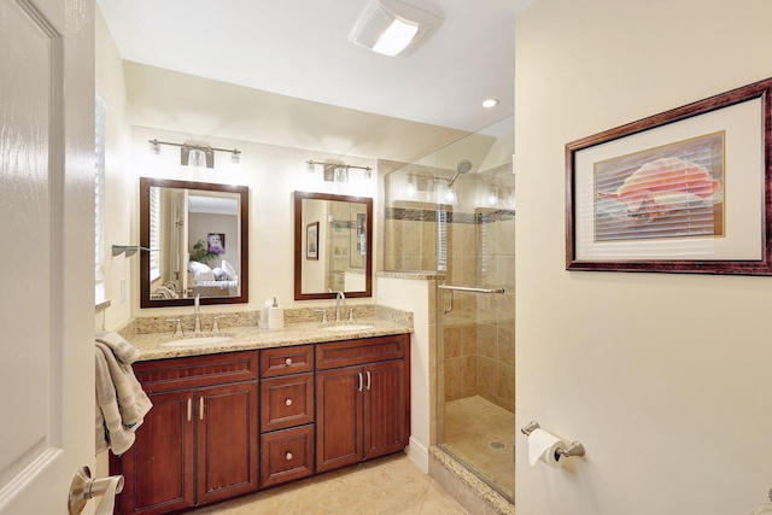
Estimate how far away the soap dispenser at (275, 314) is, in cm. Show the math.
Edges: (275, 297), (275, 330)
Physical span ≈ 23.7 cm
Span in the image = 330 − 297 = 33 px
Focal length ≈ 350 px
Distance from the camera = focal length × physical span / span in the image = 350 × 23.7 / 33 = 251.4 cm
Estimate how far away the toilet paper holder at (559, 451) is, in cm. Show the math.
Edges: (522, 427), (583, 456)
Physical span ≈ 24.9 cm
Span in the image = √((583 − 522)² + (456 − 427)²) = 68 px
Distance from the camera = focal length × physical span / span in the image = 350 × 24.9 / 68 = 128.2 cm
